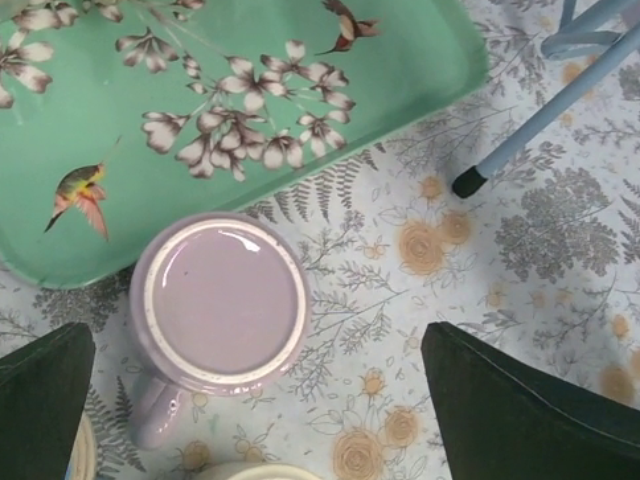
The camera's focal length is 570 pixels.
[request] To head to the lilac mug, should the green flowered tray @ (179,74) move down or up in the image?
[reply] down
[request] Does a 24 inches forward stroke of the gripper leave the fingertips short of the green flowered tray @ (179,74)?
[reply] No.
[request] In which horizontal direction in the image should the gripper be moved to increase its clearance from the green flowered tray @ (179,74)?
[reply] right
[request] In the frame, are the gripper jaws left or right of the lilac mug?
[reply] right
